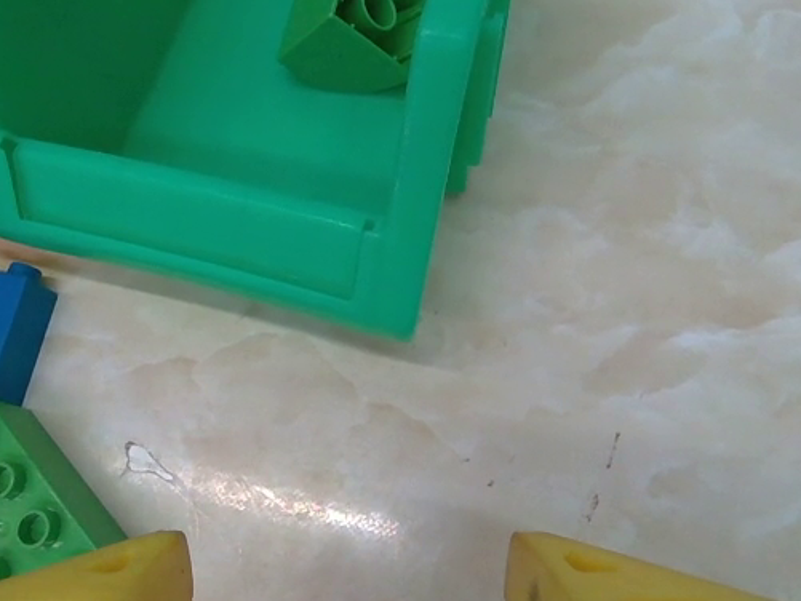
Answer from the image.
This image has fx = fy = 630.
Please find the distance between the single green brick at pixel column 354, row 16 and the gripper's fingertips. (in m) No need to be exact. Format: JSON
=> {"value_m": 0.15}
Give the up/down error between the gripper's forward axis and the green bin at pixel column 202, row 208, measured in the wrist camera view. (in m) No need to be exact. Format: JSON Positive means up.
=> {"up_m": 0.03}
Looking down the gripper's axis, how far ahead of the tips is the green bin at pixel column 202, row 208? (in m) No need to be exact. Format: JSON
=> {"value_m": 0.07}
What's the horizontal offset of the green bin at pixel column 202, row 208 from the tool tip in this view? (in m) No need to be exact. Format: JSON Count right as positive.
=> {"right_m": -0.03}
